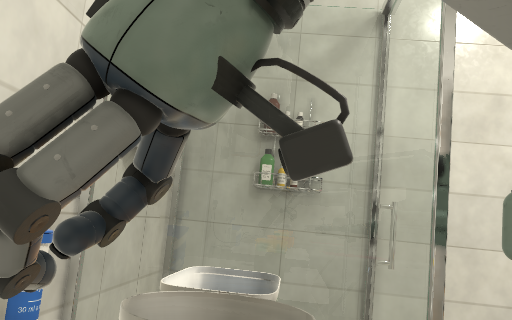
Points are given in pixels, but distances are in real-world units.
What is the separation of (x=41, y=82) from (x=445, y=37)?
3.325 feet

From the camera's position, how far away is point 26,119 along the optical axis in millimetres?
150

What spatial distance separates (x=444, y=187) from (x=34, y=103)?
37.08 inches

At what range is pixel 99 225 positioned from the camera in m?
0.230

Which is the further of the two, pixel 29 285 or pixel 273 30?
pixel 273 30

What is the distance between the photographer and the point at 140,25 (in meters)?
0.151

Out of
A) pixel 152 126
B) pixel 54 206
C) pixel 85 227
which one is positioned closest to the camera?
pixel 54 206

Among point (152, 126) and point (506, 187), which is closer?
point (152, 126)

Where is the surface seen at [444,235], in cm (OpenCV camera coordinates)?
(39.2, 15.7, 95.0)

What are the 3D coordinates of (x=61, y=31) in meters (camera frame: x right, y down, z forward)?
(-0.379, -0.250, 0.890)

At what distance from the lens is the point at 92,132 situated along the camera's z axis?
0.151 meters

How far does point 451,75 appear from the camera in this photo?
99.6 centimetres

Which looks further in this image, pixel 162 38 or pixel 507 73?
pixel 507 73

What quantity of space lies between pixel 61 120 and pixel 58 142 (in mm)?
14

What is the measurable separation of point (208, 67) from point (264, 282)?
1.319 feet

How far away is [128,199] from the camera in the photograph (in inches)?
9.51

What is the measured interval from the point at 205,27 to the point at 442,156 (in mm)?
914

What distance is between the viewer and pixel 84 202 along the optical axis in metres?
1.019

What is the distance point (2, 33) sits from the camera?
71.9 centimetres

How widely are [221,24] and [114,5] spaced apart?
0.122 feet

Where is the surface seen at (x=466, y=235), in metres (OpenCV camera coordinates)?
(0.790, 0.283, 1.714)

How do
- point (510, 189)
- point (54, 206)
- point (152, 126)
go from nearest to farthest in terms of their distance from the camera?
point (54, 206) < point (152, 126) < point (510, 189)

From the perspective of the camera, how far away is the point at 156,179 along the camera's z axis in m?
0.243
